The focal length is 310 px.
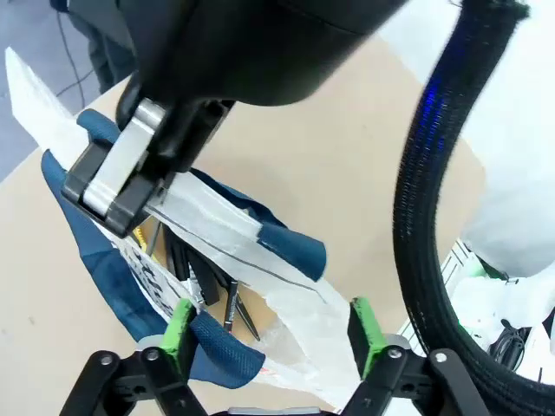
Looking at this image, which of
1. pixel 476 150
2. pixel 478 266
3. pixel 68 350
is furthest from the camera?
pixel 476 150

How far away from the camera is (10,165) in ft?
3.40

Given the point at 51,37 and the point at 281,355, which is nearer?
the point at 281,355

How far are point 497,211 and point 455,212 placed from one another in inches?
39.11

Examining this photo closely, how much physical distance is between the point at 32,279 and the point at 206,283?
251mm

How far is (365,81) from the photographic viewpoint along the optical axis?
54.7cm

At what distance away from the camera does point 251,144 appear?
1.495 feet

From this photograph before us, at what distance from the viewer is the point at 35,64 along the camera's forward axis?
1126 mm

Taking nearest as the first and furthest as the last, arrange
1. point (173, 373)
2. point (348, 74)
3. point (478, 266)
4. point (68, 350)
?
1. point (173, 373)
2. point (68, 350)
3. point (348, 74)
4. point (478, 266)

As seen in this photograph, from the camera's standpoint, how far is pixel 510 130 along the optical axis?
0.91 metres

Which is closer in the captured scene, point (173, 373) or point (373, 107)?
point (173, 373)

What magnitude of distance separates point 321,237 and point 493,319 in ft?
1.54

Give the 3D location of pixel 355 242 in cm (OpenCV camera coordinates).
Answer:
(12.2, 4.6, 47.6)

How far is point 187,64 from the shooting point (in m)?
0.07

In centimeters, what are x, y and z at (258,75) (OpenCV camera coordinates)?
(-0.4, -3.2, 6.9)

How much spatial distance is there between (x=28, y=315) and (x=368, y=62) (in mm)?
727

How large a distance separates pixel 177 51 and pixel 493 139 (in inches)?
50.93

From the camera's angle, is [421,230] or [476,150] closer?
[421,230]

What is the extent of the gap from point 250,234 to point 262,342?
292mm

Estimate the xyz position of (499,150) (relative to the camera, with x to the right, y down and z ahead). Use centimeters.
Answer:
(88.2, -24.7, 101.8)

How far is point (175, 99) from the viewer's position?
78mm

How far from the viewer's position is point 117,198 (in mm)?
86

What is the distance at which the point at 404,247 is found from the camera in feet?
0.42
